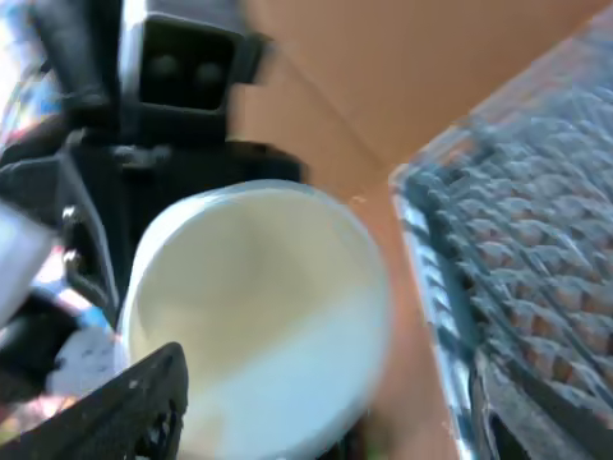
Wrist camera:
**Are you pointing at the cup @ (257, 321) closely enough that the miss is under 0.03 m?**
Yes

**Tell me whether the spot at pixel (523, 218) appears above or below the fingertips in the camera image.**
Above

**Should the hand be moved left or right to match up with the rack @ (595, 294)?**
right

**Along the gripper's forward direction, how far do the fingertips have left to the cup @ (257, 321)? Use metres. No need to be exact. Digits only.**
0.03

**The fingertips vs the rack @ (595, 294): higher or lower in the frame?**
Lower

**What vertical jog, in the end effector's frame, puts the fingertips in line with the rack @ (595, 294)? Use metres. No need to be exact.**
down 0.17

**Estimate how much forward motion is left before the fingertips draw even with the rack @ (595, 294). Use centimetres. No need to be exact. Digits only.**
29

